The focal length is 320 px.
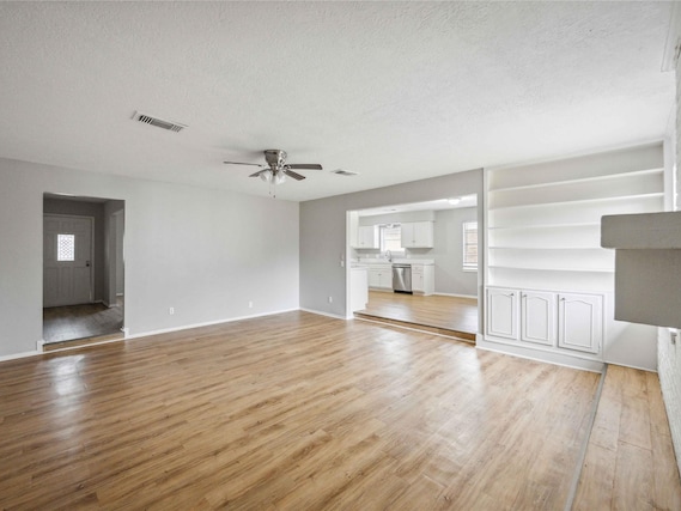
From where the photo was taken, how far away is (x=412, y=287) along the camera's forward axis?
9253 millimetres

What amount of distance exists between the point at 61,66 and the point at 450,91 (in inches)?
103

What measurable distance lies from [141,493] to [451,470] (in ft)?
5.95

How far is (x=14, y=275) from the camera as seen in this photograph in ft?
12.7

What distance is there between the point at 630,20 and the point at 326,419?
3107 mm

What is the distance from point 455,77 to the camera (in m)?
2.21

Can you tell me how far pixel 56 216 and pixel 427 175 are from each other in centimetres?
787

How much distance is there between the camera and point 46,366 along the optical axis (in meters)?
3.58

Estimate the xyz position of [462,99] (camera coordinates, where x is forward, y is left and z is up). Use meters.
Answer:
(2.54, -0.94, 1.20)

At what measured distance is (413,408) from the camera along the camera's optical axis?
277cm

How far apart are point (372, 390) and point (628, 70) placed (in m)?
3.10

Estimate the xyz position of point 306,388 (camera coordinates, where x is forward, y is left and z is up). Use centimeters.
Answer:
(314, 34, -131)

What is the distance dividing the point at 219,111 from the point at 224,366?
2.74 metres

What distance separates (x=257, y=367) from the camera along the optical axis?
3.66 metres

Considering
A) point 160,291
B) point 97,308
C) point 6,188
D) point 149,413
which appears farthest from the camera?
point 97,308

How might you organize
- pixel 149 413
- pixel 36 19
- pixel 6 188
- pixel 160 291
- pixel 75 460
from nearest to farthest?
pixel 36 19, pixel 75 460, pixel 149 413, pixel 6 188, pixel 160 291

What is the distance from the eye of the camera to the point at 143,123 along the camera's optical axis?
9.23 feet

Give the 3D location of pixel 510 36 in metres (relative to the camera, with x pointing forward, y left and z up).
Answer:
(1.82, -0.93, 1.21)

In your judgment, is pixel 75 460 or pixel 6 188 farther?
pixel 6 188

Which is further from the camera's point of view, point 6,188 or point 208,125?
point 6,188

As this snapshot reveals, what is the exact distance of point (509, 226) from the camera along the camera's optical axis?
438cm

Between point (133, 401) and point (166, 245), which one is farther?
point (166, 245)

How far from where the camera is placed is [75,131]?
9.67 feet
